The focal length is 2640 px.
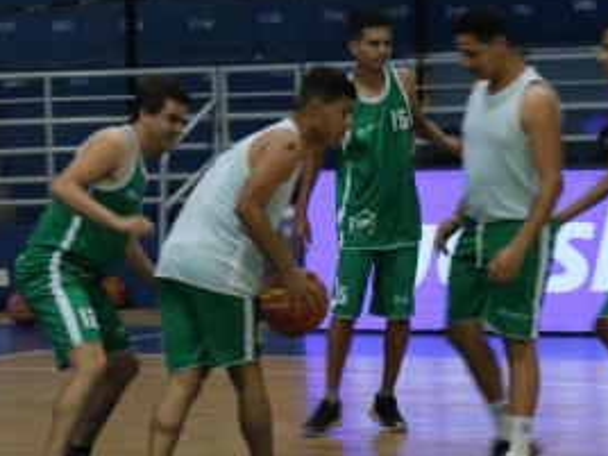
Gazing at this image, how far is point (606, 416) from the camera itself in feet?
42.4

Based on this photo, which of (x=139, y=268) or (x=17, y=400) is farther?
(x=17, y=400)

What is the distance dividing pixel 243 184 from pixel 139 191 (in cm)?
72

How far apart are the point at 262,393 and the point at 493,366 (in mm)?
1440

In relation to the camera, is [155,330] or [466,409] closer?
[466,409]

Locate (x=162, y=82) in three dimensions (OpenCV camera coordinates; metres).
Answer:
(-0.52, -0.54, 9.74)

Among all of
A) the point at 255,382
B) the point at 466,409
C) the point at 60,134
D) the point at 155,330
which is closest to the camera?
the point at 255,382

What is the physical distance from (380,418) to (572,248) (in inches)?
202

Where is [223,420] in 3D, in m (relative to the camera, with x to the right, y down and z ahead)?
(-0.40, 0.95, 12.98)

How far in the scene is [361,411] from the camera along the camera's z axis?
13314 millimetres

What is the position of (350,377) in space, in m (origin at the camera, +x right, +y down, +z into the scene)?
(0.26, 0.85, 14.97)

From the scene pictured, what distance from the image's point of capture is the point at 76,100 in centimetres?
2212

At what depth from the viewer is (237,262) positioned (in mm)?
9665

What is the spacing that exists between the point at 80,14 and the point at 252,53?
1.78 metres

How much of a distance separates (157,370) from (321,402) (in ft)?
10.3

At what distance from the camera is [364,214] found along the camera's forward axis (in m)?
12.4

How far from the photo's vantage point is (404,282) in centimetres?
1242

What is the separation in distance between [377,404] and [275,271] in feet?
9.09

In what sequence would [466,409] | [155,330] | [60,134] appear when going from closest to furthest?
[466,409] → [155,330] → [60,134]

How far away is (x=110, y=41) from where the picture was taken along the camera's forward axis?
2499cm

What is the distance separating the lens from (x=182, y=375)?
9.75 m

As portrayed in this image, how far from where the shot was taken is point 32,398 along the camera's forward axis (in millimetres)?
14154
